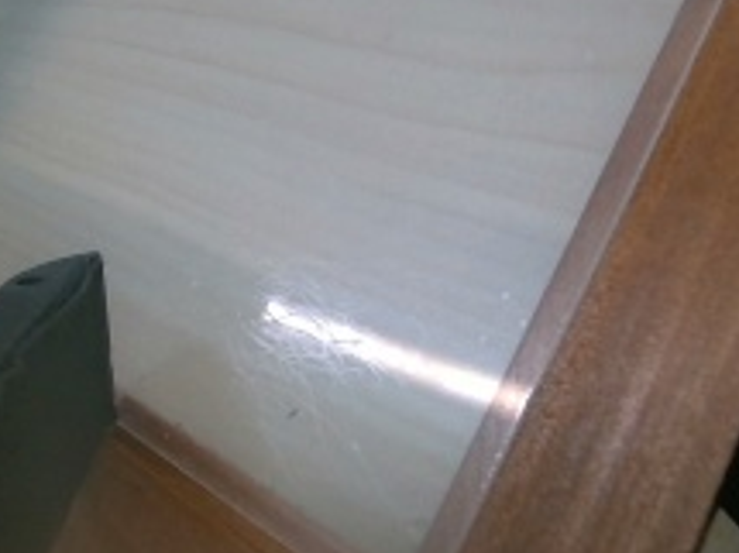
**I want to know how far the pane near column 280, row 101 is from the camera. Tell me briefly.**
Close to 7.0in.

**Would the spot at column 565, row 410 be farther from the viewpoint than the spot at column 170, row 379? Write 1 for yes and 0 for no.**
0

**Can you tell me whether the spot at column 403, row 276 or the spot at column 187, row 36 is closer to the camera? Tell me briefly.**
Should be the spot at column 403, row 276.

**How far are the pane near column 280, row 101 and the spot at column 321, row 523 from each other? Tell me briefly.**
About 3.9in apart.

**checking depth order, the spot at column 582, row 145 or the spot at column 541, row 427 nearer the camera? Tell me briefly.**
the spot at column 541, row 427

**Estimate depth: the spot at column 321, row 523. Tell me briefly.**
Looks like 5.2in.

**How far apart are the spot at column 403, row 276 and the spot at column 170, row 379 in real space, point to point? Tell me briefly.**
The distance is about 2.2in.

